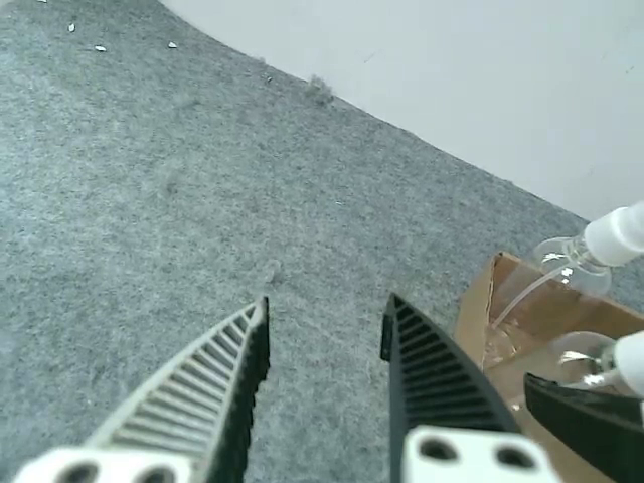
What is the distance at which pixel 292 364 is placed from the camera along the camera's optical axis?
0.786 ft

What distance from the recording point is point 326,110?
1.251 feet

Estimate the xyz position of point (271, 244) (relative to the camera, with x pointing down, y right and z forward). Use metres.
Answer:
(-0.001, -0.032, 0.285)

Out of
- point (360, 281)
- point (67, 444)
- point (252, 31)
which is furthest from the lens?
point (252, 31)

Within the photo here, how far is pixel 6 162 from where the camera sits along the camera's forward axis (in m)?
0.282

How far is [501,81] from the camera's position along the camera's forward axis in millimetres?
417

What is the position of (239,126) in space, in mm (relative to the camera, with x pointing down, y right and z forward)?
(-91, -62, 345)

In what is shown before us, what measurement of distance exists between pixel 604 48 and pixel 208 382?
409 mm

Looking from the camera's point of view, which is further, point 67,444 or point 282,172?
point 282,172

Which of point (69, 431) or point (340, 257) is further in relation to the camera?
point (340, 257)

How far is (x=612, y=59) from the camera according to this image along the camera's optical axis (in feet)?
1.198

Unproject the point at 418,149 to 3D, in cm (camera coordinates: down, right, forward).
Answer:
(-8.0, 8.0, 37.6)

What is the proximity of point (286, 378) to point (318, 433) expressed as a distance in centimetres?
3.1

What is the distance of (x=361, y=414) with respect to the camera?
231 millimetres

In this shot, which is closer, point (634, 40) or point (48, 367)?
point (48, 367)

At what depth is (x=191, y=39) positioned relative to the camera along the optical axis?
402mm

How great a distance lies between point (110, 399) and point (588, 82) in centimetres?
42.3

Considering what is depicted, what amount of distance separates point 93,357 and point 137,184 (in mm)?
118

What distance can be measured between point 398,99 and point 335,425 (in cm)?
33.4

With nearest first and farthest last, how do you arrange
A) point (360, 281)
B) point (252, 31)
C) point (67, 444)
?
point (67, 444), point (360, 281), point (252, 31)

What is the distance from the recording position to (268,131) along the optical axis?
0.348 m

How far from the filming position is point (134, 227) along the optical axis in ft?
0.892

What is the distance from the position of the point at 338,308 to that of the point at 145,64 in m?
0.261
